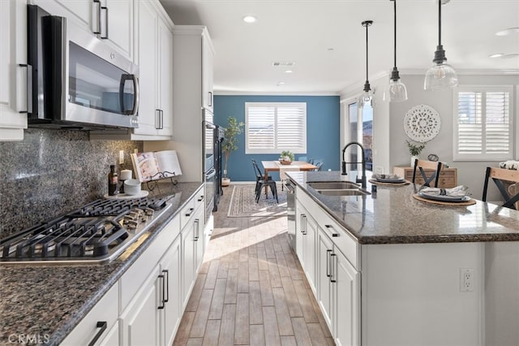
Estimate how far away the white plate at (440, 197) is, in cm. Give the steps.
Edge pixels: (417, 195), (468, 200)
Actual size ≈ 32.7 cm
Size in the image = √((468 − 417)² + (200 − 195)²) = 51 px
Focal length ≈ 320 px
Distance from the camera = focal length × actual size / size in the image = 320 × 32.7 / 51 = 205.2 cm
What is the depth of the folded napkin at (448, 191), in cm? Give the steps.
Edge pixels: (419, 191), (467, 189)
Actual size ≈ 32.5 cm
Size in the image = √((467 − 419)² + (191 − 189)²) = 48 px
Distance from the camera = focal length × actual size / size in the image = 320 × 32.5 / 48 = 216.7 cm
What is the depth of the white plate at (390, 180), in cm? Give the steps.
Edge pixels: (375, 180), (405, 181)
Actual size ≈ 27.7 cm
Size in the image = √((405 − 375)² + (181 − 180)²) = 30 px
Distance from the camera = focal length × actual size / size in the image = 320 × 27.7 / 30 = 295.5 cm
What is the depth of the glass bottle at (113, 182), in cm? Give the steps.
Edge pixels: (113, 164), (113, 195)
Actual size ≈ 23.4 cm
Size in the image = 195 − 164 = 31 px
Distance from the camera = focal length × actual size / size in the image = 320 × 23.4 / 31 = 241.5 cm
